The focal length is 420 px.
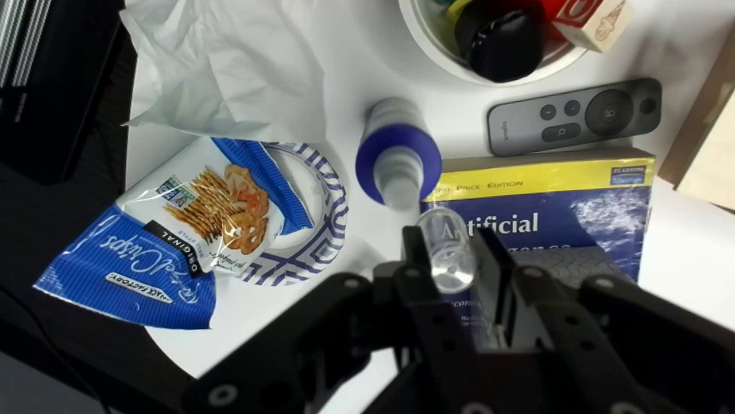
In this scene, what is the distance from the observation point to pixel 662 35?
33.1 centimetres

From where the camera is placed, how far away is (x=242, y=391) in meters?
0.08

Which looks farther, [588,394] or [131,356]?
[131,356]

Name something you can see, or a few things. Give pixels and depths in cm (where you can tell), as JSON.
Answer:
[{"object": "grey remote control", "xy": [574, 117], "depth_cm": 35.2}, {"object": "small clear plastic lid", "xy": [451, 253]}, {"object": "blue-patterned paper bowl", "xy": [330, 230], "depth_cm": 38.3}, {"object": "blue-and-yellow textbook", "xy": [551, 202], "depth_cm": 34.4}]

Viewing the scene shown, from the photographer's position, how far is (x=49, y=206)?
139.5 cm

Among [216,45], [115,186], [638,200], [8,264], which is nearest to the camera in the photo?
[216,45]

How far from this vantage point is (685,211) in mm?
383

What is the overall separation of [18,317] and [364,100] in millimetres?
1884

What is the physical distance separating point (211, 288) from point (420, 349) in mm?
326

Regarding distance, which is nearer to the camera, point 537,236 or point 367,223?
point 537,236

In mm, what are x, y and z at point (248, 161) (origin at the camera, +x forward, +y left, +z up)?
(344, 100, 39)

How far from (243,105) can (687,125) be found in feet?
1.18

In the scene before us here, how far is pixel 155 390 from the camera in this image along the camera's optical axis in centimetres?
168.0

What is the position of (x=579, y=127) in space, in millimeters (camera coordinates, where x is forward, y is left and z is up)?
(355, -175, 69)

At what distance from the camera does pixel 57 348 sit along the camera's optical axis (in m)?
1.62

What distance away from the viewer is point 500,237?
1.175 ft

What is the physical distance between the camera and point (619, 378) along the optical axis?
7.7 centimetres

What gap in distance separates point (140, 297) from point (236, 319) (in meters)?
0.12
